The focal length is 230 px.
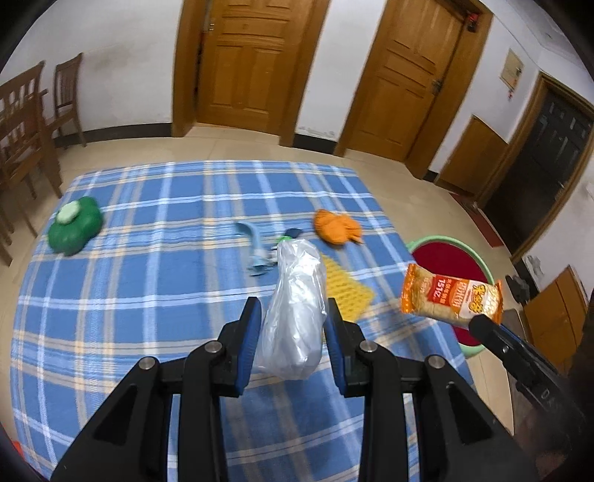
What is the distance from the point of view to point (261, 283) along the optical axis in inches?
9.01

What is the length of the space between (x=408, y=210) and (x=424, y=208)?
0.23 m

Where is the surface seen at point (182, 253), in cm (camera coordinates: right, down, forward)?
(-12.3, 0.8, 23.0)

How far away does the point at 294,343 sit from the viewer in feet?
0.31

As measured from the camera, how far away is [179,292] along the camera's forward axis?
0.20 meters

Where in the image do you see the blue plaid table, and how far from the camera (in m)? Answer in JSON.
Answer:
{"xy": [149, 297], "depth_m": 0.187}

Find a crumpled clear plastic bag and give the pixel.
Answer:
[297,297]

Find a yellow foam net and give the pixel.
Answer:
(345, 287)

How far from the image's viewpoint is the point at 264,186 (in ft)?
1.11

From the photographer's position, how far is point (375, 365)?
6.7 cm

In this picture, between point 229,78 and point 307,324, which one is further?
point 229,78

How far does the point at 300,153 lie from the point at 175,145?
3.167 ft

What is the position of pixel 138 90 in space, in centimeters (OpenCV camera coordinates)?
(-119.1, -118.8, 112.9)

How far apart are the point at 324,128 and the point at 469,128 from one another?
4.713ft

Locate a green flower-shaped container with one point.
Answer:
(74, 230)

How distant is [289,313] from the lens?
0.336ft

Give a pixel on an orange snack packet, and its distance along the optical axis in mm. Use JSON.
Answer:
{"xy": [451, 295], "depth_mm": 155}

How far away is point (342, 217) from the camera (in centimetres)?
30.4

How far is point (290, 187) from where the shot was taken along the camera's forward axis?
0.35m

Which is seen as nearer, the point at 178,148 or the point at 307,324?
the point at 307,324

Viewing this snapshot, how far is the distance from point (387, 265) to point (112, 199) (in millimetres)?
403

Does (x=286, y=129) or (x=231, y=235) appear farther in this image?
(x=286, y=129)
